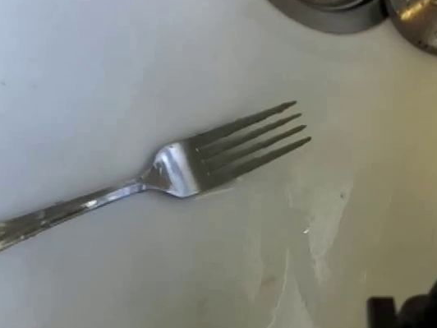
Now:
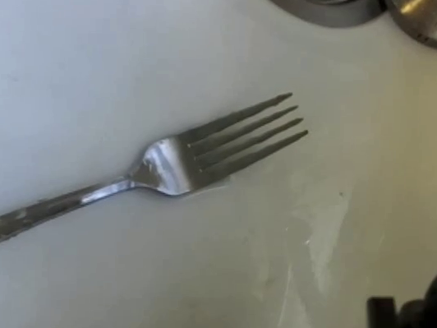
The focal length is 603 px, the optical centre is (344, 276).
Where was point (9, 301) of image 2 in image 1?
[27, 297]
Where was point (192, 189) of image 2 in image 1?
[200, 191]
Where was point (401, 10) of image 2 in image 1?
[401, 16]
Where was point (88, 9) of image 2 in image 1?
[102, 17]
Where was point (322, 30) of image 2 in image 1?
[325, 37]
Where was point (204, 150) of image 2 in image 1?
[211, 154]
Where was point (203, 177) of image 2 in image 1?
[210, 179]
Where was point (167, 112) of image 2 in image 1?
[176, 117]
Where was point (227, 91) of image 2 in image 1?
[233, 97]
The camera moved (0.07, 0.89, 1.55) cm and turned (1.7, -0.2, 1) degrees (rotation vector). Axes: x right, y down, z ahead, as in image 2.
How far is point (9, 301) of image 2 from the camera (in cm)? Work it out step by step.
Match in image 1: (27, 297)
Lens distortion: small
Without the rotation = (27, 297) rotated by (-1.7, 0.2, -1) degrees = (30, 320)
Shift in x = 30 − 9 = 21 px
Pixels from centre = 30 − 344 = -314 px
Depth = (focal length × move right − pixels from centre × move ahead) ÷ shift = (603 × 0.07 − (-314) × 1.55) ÷ 21 = (42.21 − (-486.7)) ÷ 21 = 528.91 ÷ 21 = 25.2 cm
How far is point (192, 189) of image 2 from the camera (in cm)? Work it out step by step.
Match in image 1: (200, 191)
Lens distortion: small
Without the rotation = (200, 191) rotated by (-1.7, 0.2, -1) degrees = (201, 212)
Shift in y = 212 − 189 = 23 px
Pixels from centre = 212 − 276 = -64 px
Depth = (focal length × move down − pixels from centre × move ahead) ÷ shift = (603 × 0.89 − (-64) × 1.55) ÷ 23 = (536.67 − (-99.2)) ÷ 23 = 635.87 ÷ 23 = 27.6 cm
